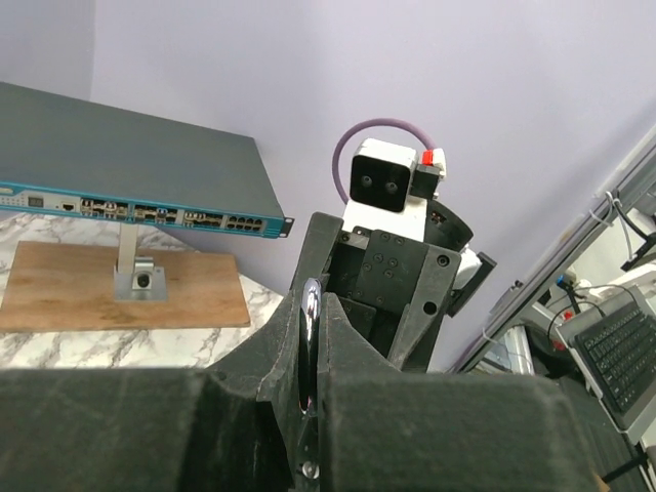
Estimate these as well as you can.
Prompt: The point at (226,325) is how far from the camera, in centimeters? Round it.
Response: Approximately 85 cm.

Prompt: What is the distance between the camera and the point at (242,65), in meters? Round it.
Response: About 0.79 m from the camera.

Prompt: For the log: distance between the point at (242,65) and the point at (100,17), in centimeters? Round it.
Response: I get 32 cm.

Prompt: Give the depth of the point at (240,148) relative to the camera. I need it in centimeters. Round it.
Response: Close to 81 cm.

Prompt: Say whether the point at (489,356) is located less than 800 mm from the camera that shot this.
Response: no

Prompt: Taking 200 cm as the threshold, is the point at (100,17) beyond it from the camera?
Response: no

